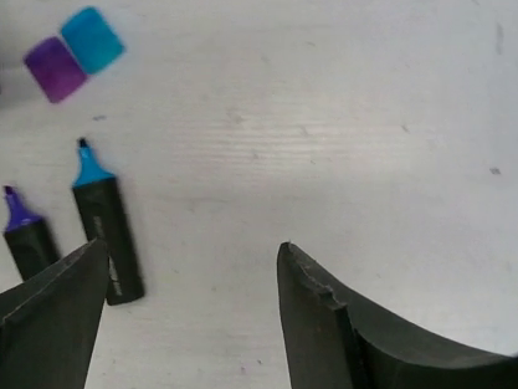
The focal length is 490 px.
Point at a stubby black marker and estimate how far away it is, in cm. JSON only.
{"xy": [96, 193], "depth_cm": 27.8}
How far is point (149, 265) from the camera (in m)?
0.29
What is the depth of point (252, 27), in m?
0.28
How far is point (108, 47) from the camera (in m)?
0.28
